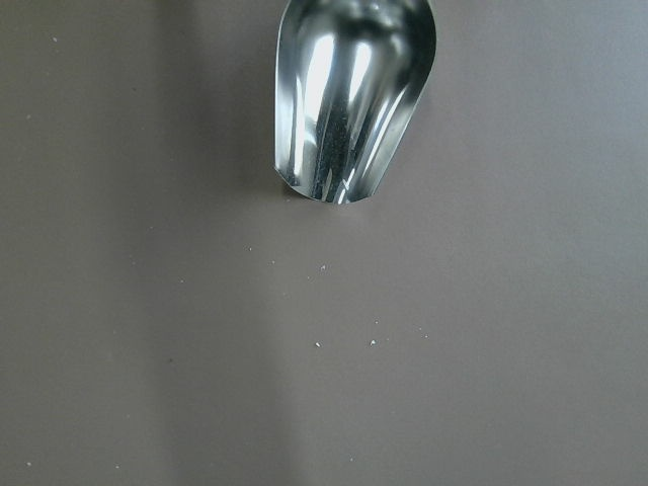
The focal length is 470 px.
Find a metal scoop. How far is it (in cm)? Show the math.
Position in the image: (354, 58)
Edges: (275, 101), (416, 101)
Span in the image = 416 − 275 = 141 px
Real span ≈ 9.2 cm
Depth = focal length × real span / span in the image = 470 × 9.2 / 141 = 30.7 cm
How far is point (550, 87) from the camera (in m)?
0.32
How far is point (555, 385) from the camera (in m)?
0.34
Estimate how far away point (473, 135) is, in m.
0.33
